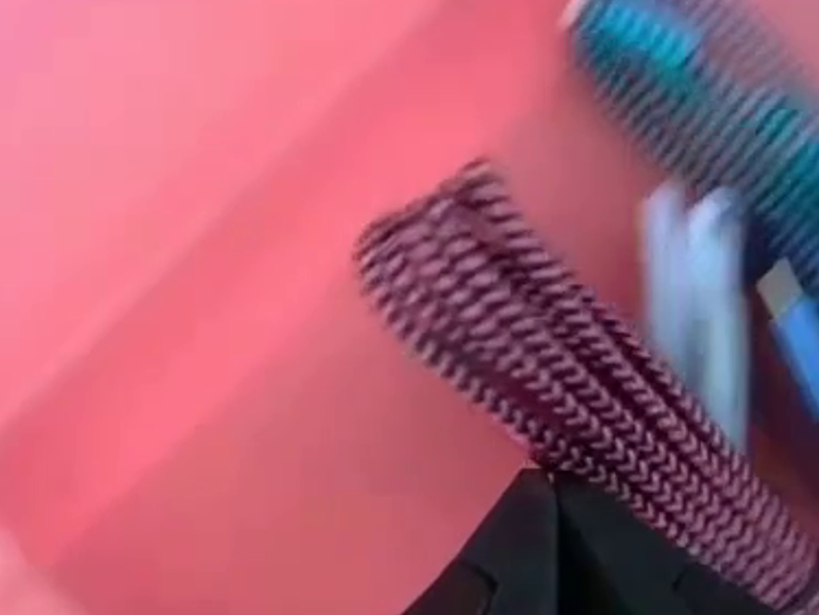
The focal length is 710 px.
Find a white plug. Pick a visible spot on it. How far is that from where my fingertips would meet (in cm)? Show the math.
Where the fingertips would meet: pixel (546, 495), depth: about 11.0 cm
White plug: pixel (695, 276), depth: about 11.4 cm
Ahead = object depth - fingertip depth = 11.4 - 11.0 = 0.4 cm
Right of the fingertips: about 2.4 cm
Down from the fingertips: about -3.4 cm
Total distance = sqrt(ahead^2 + right^2 + down^2) = sqrt(0.4^2 + 2.4^2 + (-3.4)^2) = 4.2 cm
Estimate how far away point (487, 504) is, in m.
0.132
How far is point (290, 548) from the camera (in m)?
0.135
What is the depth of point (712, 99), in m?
0.115
